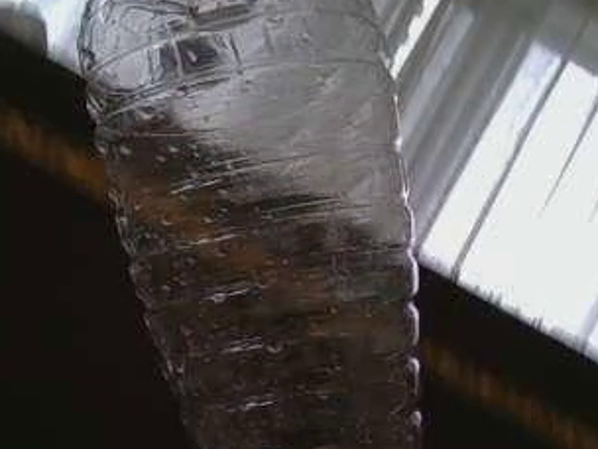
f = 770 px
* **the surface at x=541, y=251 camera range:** 7.0 feet.
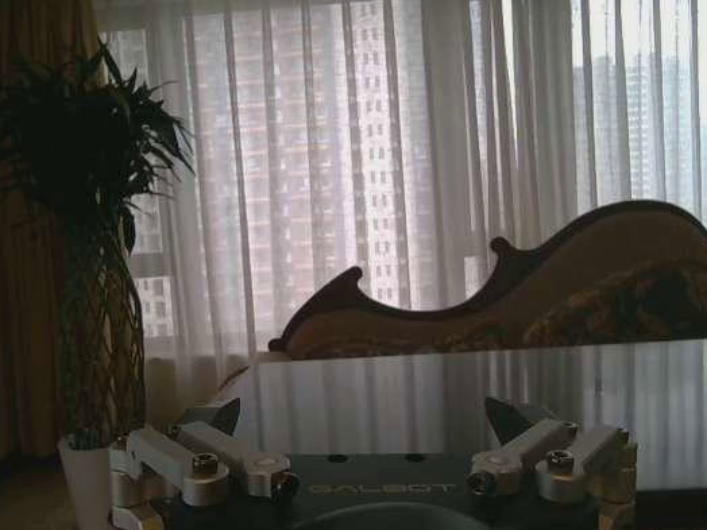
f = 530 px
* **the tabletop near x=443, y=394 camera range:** 1.8 feet.
